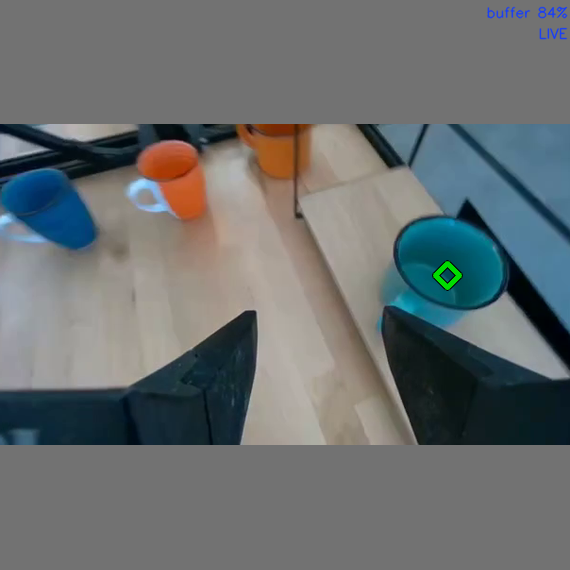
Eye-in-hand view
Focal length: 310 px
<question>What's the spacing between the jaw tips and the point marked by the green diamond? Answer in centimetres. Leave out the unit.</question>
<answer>32.3</answer>
